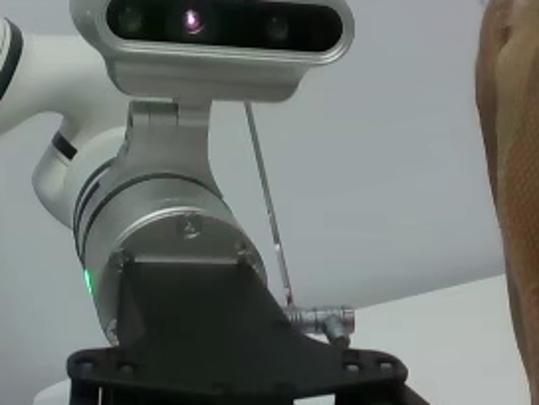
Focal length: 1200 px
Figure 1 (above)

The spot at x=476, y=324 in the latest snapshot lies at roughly 775 millimeters from the camera.
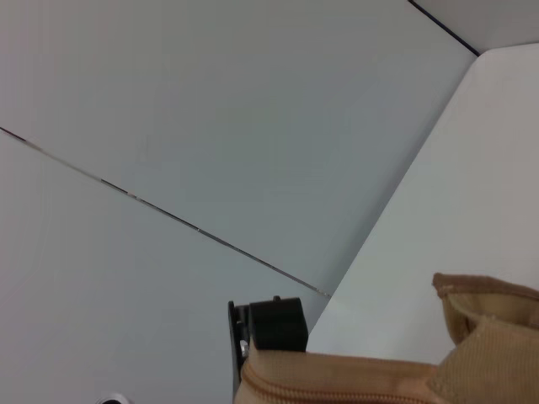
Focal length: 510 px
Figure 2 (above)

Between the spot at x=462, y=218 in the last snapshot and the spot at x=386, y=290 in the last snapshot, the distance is 130 millimeters.
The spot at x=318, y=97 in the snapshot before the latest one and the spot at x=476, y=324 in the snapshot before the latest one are 197 millimeters apart.
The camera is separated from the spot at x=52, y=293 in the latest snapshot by 661 millimeters.
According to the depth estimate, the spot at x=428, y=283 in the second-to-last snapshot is 882 millimeters from the camera.
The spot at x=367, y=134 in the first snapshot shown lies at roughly 862 millimeters from the camera.
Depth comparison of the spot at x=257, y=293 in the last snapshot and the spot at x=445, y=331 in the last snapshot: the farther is the spot at x=257, y=293 in the last snapshot.
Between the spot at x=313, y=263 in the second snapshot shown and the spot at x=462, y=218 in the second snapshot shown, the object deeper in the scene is the spot at x=313, y=263 in the second snapshot shown.
